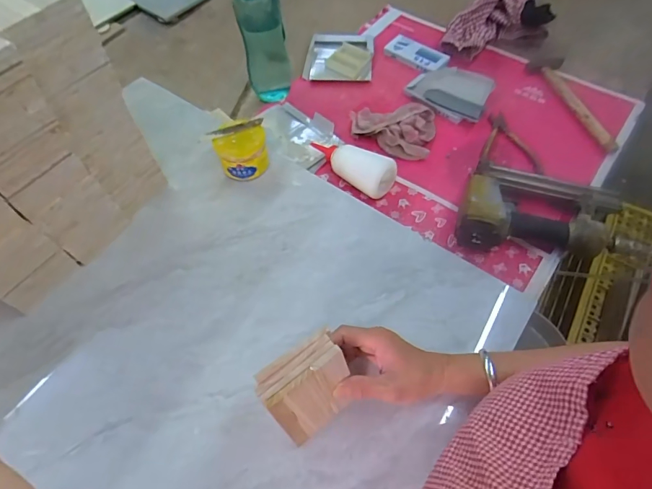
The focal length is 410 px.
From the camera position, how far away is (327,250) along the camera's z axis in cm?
58.8

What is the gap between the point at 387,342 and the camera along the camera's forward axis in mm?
449

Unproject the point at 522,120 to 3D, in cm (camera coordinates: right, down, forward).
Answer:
(35.6, -22.5, 74.0)

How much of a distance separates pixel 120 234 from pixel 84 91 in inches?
8.16

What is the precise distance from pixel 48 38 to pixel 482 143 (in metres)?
0.631

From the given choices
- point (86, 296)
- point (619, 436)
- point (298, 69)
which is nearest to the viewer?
point (619, 436)

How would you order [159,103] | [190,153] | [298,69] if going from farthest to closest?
[298,69] > [159,103] > [190,153]

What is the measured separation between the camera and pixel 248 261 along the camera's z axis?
0.578m

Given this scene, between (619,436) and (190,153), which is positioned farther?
(190,153)

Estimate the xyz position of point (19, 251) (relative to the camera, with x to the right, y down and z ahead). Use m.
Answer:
(-0.362, 0.008, 0.483)

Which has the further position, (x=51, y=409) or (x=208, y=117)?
(x=208, y=117)

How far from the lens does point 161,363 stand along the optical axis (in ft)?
1.644

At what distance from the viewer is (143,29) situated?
0.915 metres

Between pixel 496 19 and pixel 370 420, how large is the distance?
0.833 meters

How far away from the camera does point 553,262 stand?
22.71 inches

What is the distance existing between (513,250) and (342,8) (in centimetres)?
82.6

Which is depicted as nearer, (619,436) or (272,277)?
(619,436)

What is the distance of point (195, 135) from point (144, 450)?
481 millimetres

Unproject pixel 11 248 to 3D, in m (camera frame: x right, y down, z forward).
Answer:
(-0.365, 0.005, 0.474)

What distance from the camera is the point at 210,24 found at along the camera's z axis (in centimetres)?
88.6

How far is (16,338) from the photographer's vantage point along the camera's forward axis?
51.6cm

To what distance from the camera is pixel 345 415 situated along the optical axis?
0.470 m

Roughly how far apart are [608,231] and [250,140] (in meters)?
0.514
